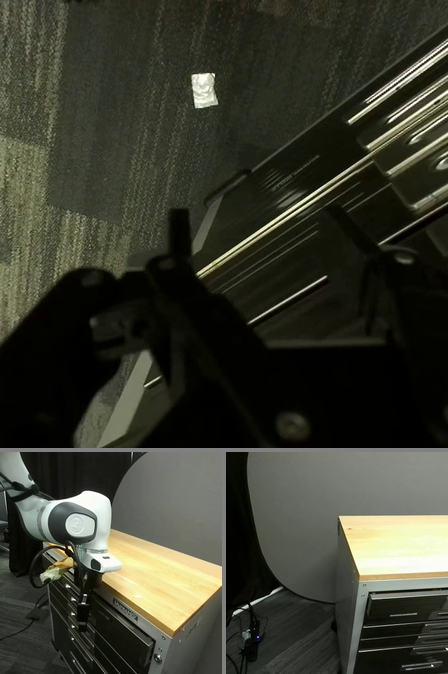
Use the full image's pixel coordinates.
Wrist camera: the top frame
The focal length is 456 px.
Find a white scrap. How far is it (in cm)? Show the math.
Location: (204, 90)
Endpoints: (202, 73), (206, 107)
Size in pixels = √((206 - 202)² + (107 - 73)²) = 34 px
True size ≈ 6.5 cm
Depth = focal length × true size / size in pixels = 456 × 6.5 / 34 = 87.2 cm
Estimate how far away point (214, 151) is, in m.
0.932
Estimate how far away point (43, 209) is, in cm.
106.5
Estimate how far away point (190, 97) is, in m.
0.908
